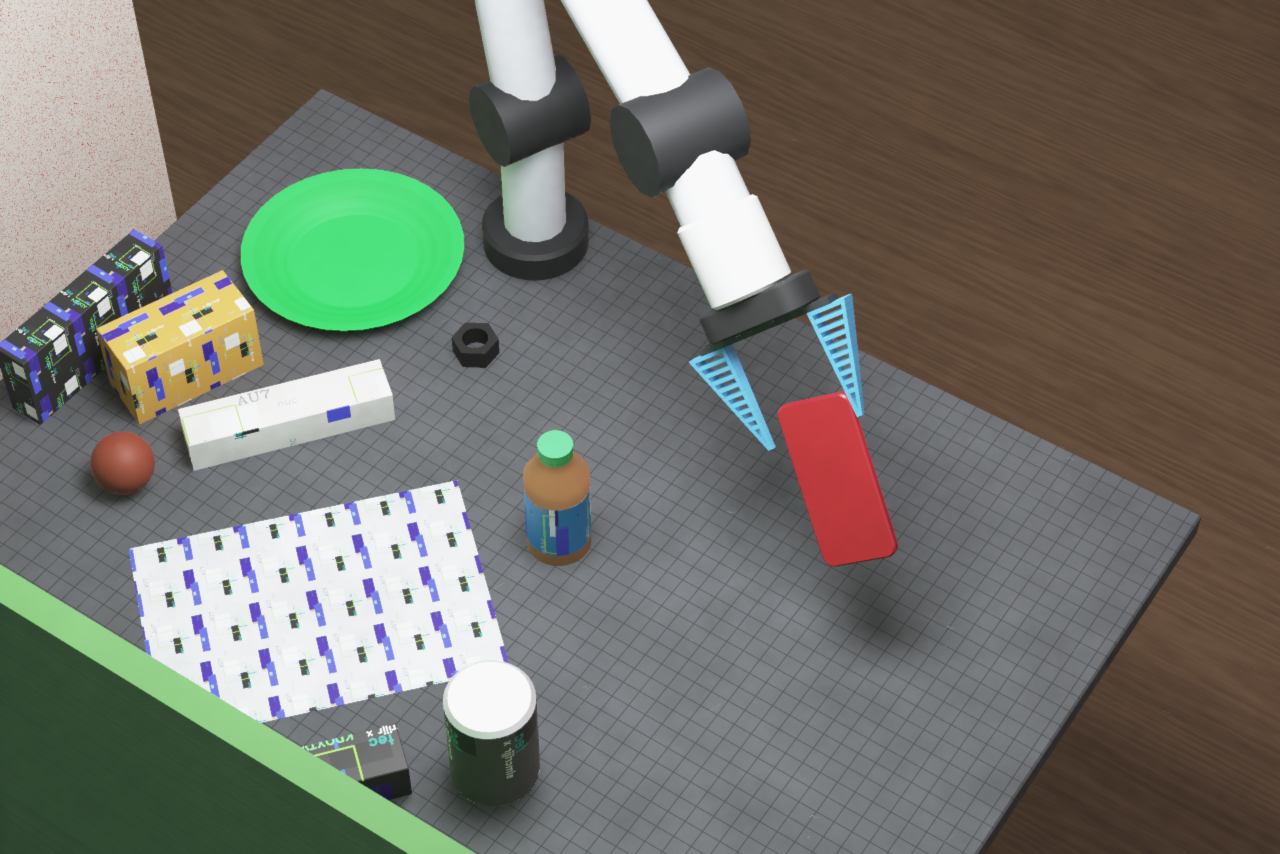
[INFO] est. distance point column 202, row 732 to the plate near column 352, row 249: 1.10 m
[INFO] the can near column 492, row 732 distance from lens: 1.94 m
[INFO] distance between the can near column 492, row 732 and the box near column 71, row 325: 0.60 m
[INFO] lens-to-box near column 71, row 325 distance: 2.25 m
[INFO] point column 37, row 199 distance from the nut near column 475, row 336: 0.64 m
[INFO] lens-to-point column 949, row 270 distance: 3.30 m
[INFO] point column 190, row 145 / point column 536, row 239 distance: 1.21 m
